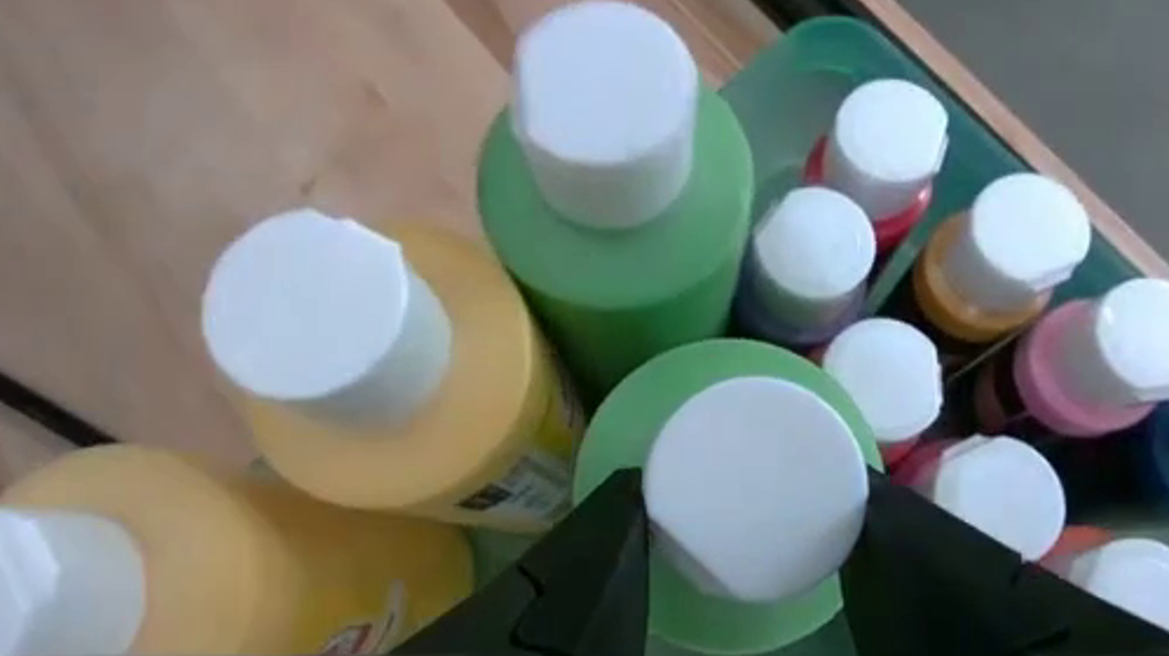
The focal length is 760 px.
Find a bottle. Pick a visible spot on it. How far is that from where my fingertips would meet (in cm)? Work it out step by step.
Where the fingertips would meet: pixel (753, 494), depth ≈ 10.9 cm
Bottle: pixel (376, 347), depth ≈ 9.8 cm
Ahead = object depth − fingertip depth = 9.8 − 10.9 = -1.1 cm
Right of the fingertips ≈ -5.0 cm
Down from the fingertips ≈ -2.1 cm
Straight-line distance = √(ahead² + right² + down²) = √((-1.1)² + (-5.0)² + (-2.1)²) = 5.5 cm
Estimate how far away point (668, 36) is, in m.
0.110
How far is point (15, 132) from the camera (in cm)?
29.9
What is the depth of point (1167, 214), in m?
1.207
